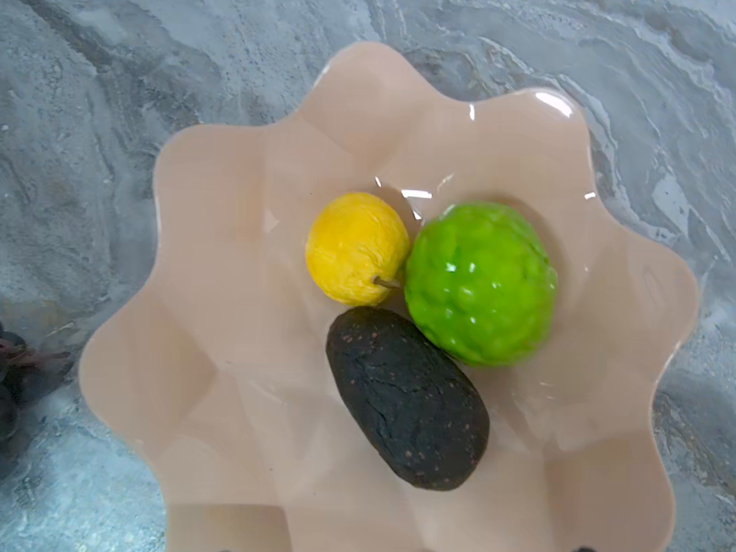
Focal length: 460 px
If someone looked at this image through the back of the sheet, on which side of the small yellow fruit at 358,245 would they see the bumpy green ball, left or right? Format: JSON

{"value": "left"}

Someone directly in front of the camera, looking back at it, wants to face the bumpy green ball. Should they turn left or right? Format: JSON

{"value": "left"}

